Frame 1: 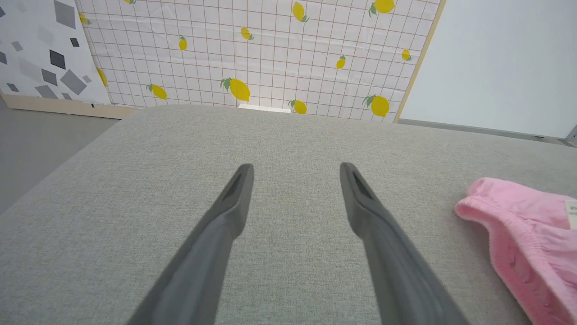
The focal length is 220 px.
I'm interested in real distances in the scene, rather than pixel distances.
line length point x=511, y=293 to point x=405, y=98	77.9 centimetres.
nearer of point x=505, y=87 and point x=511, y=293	Point x=511, y=293.
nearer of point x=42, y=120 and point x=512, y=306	Point x=512, y=306.
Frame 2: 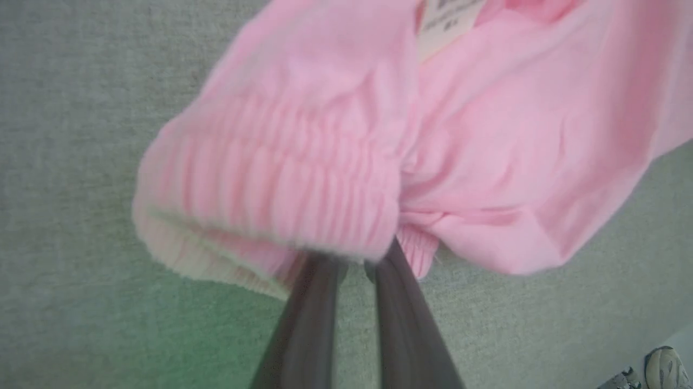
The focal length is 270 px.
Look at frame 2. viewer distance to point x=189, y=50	9.1 centimetres.
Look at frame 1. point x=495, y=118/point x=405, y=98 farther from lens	Point x=495, y=118.
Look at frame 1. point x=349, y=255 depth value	19.0 centimetres.
